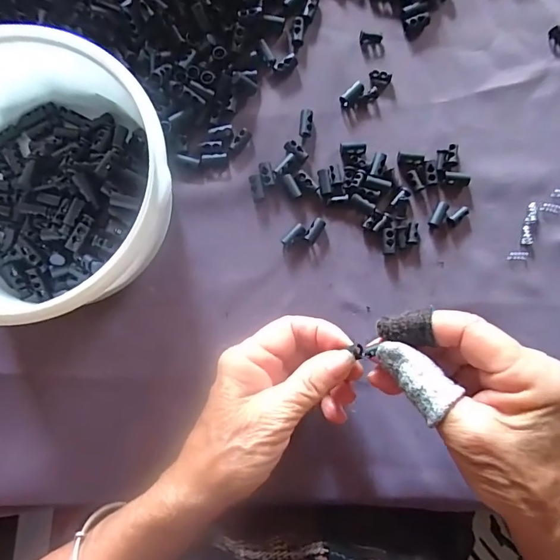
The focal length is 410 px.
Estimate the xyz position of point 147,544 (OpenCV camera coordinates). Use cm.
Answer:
(-7.1, 14.2, 22.0)

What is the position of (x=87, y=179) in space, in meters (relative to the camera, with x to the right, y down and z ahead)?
(-0.123, -0.064, 0.262)

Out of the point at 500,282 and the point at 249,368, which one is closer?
the point at 249,368

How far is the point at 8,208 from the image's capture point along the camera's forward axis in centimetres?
28.7

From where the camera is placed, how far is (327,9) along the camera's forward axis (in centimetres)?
30.9

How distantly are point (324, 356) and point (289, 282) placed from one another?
75mm

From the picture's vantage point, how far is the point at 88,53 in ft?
0.75

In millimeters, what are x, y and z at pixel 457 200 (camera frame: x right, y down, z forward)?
(130, -58, 301)

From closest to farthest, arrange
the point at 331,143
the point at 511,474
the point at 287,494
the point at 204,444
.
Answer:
the point at 511,474 → the point at 204,444 → the point at 287,494 → the point at 331,143

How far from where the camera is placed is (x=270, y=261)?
0.970 feet

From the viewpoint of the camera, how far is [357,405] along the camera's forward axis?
28.9 cm

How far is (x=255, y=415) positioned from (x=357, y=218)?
0.16 metres

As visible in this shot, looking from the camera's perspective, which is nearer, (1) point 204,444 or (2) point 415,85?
(1) point 204,444

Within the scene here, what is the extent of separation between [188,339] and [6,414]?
0.13m

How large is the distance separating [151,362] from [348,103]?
233 mm

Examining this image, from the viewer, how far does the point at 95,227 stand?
0.27 meters

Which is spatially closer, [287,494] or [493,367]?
[493,367]

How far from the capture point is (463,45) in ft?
1.02

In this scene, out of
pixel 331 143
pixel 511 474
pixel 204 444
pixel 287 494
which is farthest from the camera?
pixel 331 143

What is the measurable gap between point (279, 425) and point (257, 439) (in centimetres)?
1.4

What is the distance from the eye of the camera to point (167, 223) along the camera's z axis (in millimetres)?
287

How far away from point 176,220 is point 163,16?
0.14m

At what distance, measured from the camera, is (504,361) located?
0.627 ft
